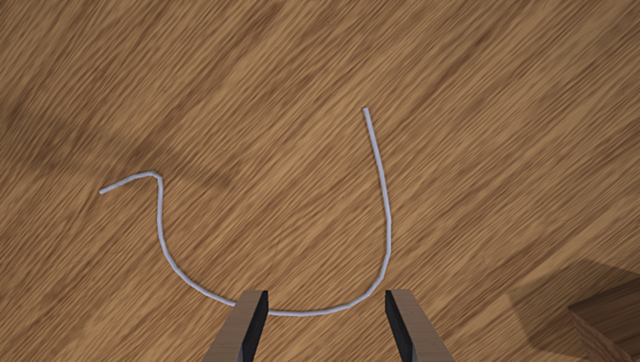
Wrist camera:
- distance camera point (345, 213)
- About 256 millimetres from the camera.
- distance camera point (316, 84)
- About 241 millimetres from the camera.
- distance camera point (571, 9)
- About 225 millimetres from the camera.
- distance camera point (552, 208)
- About 248 millimetres from the camera.
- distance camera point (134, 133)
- About 253 millimetres from the camera.
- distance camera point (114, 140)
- About 255 millimetres from the camera.
